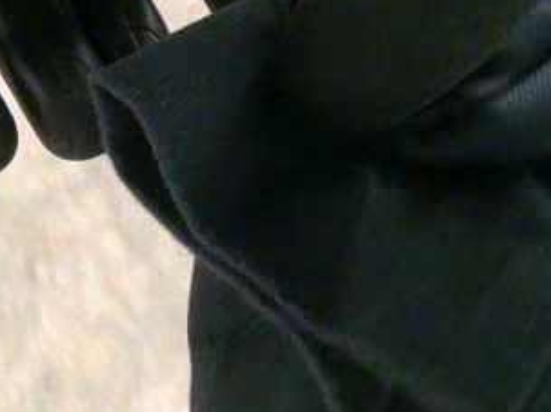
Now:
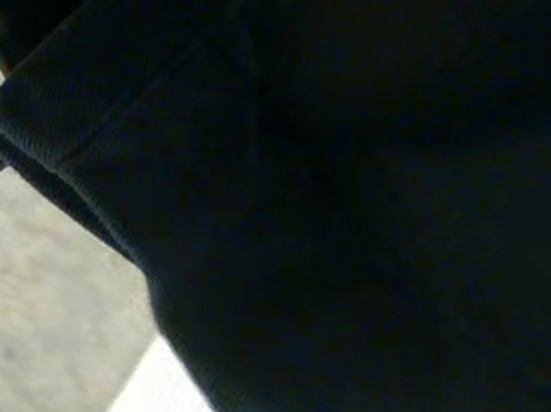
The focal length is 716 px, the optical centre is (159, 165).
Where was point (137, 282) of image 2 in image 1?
[177, 371]
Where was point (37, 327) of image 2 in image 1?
[79, 372]
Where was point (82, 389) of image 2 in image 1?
out of view
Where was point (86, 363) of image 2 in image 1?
out of view
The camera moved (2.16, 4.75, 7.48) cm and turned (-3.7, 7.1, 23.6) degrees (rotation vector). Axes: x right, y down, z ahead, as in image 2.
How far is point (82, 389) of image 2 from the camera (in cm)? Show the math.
Match in image 1: out of view, so can't triangulate
Estimated depth ≈ 60.5 cm
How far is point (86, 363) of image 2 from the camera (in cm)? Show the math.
Match in image 1: out of view, so can't triangulate
Estimated depth ≈ 60.6 cm
